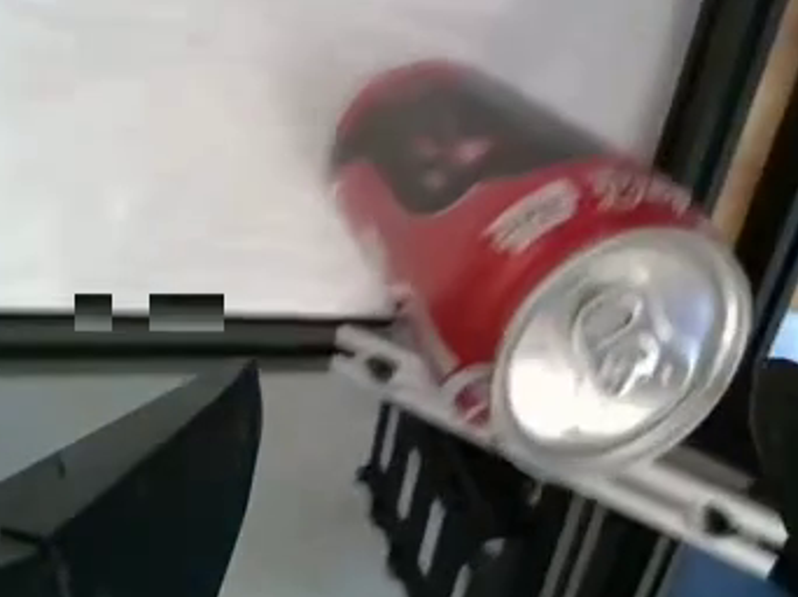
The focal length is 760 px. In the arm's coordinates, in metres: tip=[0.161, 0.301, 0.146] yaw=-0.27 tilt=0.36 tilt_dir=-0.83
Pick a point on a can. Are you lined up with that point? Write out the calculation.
Can: at (570, 288)
Spot straight below the gripper: (433, 248)
Gap right in the picture ≈ 0.017 m
Gap up in the picture ≈ 0.002 m
Picture right, in the arm's axes = (cos(yaw), sin(yaw)) = (cos(-0.27), sin(-0.27)) = (0.964, -0.267)
Picture up, in the arm's axes = (-sin(yaw), cos(yaw)) = (0.267, 0.964)
Move = gap right · picture right + gap up · picture up = 0.017 · (0.964, -0.267) + 0.002 · (0.267, 0.964) = (0.017, -0.003) m
New position = tip + move = (0.161, 0.301) + (0.017, -0.003) = (0.178, 0.298) m
Distance to move = √(0.017² + (-0.003)²) = 0.017 m
Lined up (within 0.02 m)? 0.017 < 0.02, so yes
